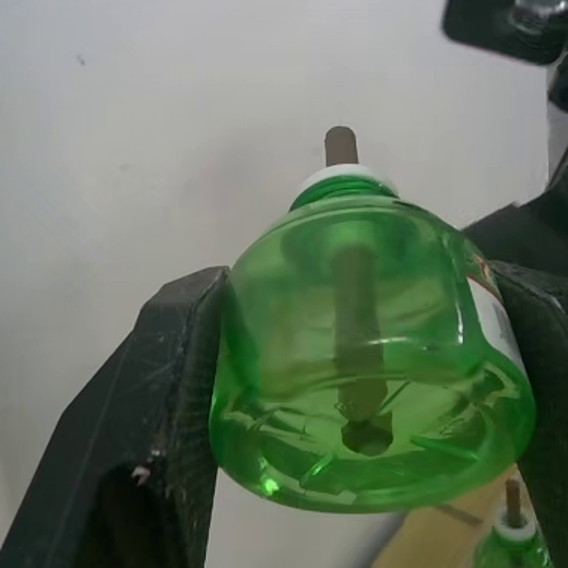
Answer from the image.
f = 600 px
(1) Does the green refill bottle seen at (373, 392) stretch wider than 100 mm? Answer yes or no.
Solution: No
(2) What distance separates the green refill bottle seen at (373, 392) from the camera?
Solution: Around 7.5 cm
